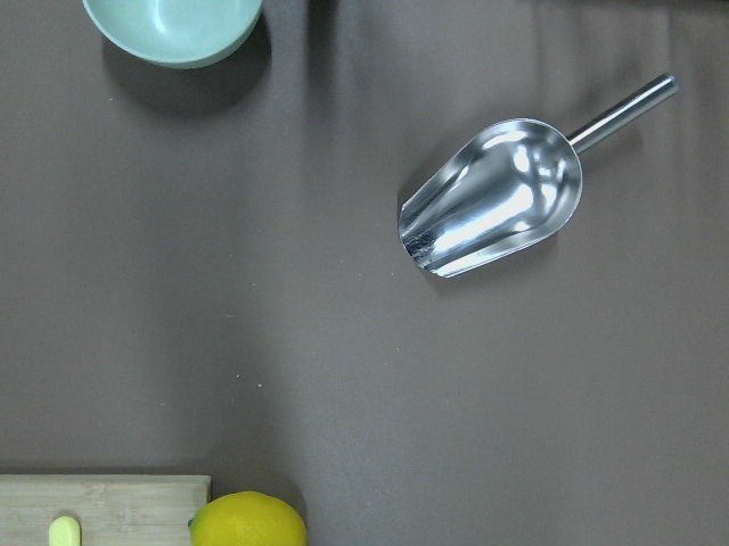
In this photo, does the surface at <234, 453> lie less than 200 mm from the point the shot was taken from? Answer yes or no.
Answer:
no
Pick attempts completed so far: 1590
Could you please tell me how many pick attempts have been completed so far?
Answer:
1590 pick attempts
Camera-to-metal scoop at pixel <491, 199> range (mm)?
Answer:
420
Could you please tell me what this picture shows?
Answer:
A shiny metal scoop lies on a plain grey-brown surface, with part of a pale green bowl at the top and a yellow lemon-like object beside a light wooden board at the bottom.
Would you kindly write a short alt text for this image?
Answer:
Top-down view of a scoop, a bowl, a yellow fruit-like object and a board on a dark surface.
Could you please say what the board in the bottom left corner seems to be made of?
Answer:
It seems to be made of light-coloured wood.
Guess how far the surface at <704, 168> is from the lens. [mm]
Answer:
457
